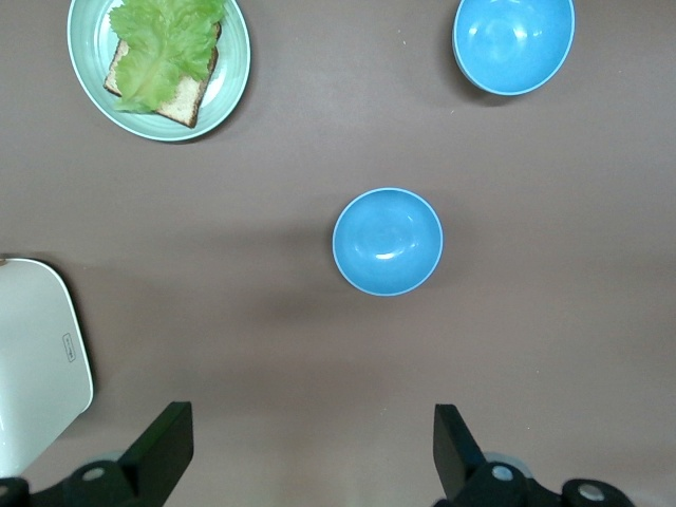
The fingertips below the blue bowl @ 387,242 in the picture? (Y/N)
Y.
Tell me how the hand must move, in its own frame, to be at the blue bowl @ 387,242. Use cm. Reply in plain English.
Measured from the fingertips in the tool frame, the blue bowl @ 387,242 lies 6.9 centimetres right, 5.0 centimetres up and 37.8 centimetres forward.
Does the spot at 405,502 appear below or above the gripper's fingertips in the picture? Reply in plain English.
The spot at 405,502 appears below the gripper's fingertips in the picture.
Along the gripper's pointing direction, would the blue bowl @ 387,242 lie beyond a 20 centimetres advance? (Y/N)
Y
